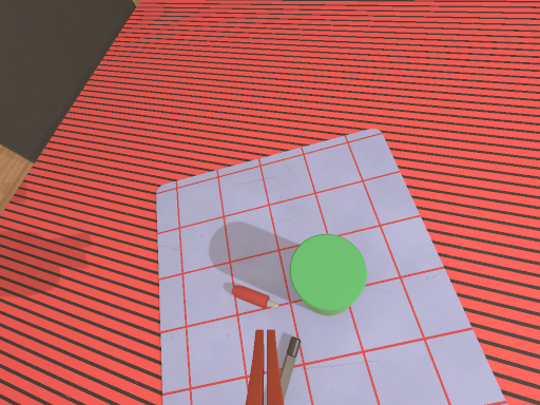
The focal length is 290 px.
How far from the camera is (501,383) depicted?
22.1cm

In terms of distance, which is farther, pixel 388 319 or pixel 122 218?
pixel 122 218

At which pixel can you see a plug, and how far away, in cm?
(253, 296), 26.4 cm

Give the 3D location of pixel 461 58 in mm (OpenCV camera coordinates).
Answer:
(230, -173, 349)

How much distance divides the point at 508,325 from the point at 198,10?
574mm

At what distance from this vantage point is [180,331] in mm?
275

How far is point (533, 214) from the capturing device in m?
0.27

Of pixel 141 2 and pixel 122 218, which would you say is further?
pixel 141 2

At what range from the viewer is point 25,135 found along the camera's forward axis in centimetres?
104.1

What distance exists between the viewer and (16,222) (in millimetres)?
365

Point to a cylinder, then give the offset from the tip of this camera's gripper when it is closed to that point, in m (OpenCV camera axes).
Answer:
[328, 273], offset (0.042, 0.003, 0.105)

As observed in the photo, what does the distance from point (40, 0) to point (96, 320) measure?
124.7 cm

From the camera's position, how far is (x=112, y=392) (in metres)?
0.27

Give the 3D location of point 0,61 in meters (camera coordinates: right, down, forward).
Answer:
(-0.864, -0.451, 0.931)

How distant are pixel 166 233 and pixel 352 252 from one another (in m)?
0.21

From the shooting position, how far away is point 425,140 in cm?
31.3

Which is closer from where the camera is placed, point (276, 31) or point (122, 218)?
point (122, 218)

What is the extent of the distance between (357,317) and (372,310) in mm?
15

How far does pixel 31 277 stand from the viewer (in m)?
0.33
